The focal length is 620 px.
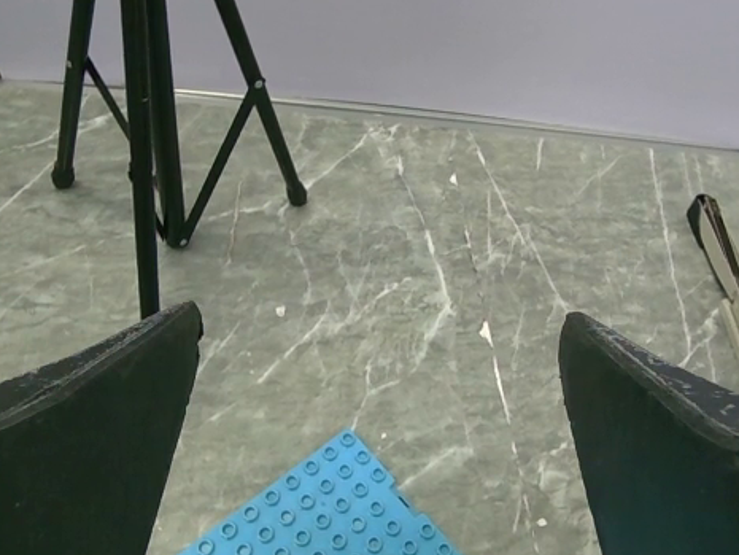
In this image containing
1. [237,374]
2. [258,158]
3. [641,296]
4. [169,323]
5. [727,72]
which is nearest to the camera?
[169,323]

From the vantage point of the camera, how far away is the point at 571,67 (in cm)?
70.3

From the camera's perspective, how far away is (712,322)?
0.590 meters

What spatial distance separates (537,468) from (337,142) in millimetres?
390

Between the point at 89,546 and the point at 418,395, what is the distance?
40.1cm

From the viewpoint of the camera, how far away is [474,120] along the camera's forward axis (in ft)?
2.421

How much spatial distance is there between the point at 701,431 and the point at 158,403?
9.9 centimetres

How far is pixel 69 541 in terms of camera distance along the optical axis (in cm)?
9.7

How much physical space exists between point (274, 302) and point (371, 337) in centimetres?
8.6

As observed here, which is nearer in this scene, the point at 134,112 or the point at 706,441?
the point at 706,441

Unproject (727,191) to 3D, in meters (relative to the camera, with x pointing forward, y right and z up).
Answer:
(0.729, 0.437, 0.105)

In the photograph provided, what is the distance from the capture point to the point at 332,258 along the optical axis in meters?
0.569

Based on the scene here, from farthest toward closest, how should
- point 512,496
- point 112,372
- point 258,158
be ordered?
point 258,158
point 512,496
point 112,372

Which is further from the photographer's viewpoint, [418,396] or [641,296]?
[641,296]

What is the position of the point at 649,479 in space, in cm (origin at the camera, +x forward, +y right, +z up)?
(9.3, 4.2, -3.1)

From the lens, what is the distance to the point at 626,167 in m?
0.727

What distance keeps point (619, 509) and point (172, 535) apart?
1.190 feet

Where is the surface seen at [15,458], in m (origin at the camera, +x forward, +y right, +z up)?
(0.084, -0.046, -0.023)

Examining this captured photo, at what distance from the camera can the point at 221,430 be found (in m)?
0.453

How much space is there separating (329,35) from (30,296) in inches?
15.47

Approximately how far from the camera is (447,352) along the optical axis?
52.3 cm

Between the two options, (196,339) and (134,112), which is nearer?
(196,339)

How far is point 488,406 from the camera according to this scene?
496 mm
